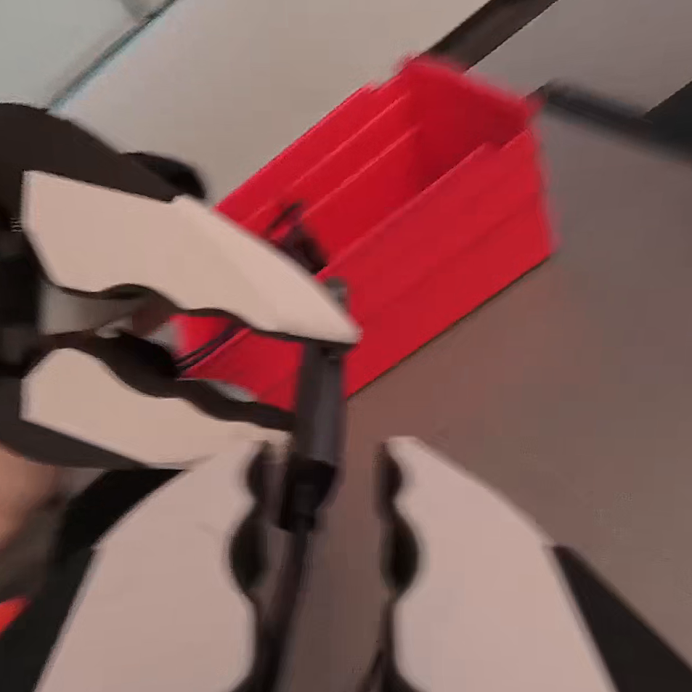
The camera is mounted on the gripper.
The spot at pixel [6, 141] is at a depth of 16.3 centimetres.
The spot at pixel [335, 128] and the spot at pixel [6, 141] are 41.1 centimetres apart.
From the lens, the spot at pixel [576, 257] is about 42.4 centimetres away.
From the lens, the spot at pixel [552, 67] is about 62.5 centimetres away.
